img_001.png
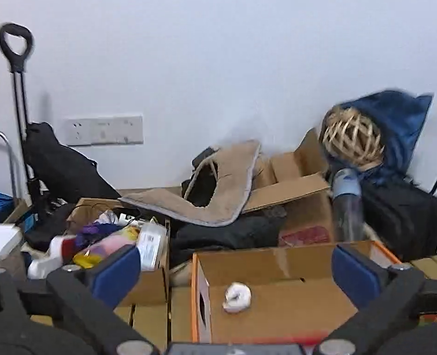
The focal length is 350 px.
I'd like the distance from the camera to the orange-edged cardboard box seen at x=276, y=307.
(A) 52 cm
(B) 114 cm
A
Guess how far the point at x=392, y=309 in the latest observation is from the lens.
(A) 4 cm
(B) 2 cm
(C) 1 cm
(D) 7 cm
D
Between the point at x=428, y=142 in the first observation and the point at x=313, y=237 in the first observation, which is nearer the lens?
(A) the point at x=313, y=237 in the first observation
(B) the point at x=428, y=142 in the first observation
A
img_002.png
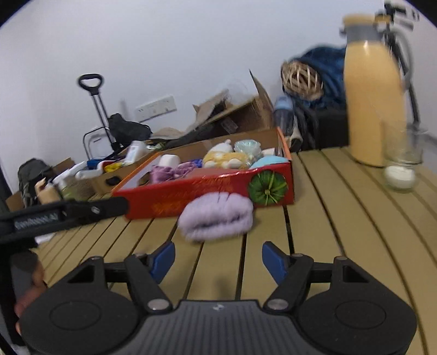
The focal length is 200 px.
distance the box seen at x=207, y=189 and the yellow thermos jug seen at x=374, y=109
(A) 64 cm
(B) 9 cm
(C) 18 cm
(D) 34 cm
D
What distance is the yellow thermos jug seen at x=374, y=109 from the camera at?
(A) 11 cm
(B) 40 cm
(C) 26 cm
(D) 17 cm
C
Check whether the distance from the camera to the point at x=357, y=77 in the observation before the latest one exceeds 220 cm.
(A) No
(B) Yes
A
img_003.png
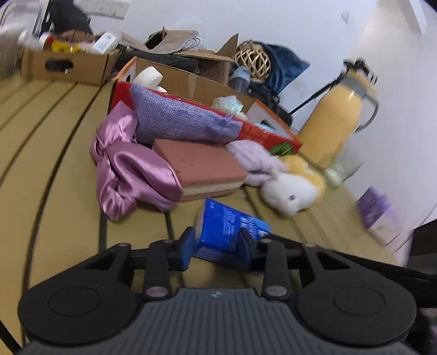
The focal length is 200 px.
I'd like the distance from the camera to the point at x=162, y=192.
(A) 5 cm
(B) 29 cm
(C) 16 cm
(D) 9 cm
C
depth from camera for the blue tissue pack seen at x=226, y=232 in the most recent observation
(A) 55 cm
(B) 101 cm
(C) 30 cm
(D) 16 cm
D
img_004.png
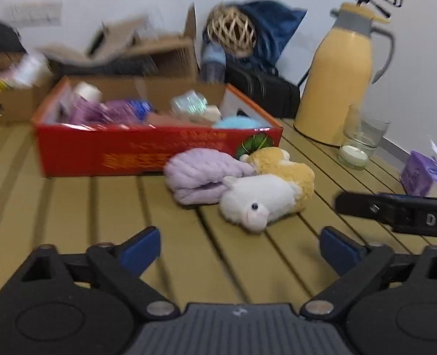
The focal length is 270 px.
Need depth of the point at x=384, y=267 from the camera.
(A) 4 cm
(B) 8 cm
B
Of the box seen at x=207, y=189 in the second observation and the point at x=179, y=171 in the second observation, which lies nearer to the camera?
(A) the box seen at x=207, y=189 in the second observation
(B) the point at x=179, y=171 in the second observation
A
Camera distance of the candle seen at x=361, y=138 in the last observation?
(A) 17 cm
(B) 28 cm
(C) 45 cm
C
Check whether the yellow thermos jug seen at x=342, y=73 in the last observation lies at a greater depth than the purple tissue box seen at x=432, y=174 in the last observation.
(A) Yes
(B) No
A
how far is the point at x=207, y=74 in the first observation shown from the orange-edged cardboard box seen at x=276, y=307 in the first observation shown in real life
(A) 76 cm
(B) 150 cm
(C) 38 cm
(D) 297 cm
A
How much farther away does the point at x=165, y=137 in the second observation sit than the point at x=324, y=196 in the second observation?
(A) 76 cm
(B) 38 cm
B
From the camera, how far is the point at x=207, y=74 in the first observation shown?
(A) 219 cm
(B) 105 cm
B
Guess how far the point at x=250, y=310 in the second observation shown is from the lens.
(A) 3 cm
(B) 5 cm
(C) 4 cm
B
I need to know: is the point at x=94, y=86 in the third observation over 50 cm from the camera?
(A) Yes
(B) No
B
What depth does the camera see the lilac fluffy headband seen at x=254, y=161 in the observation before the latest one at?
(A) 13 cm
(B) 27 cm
B
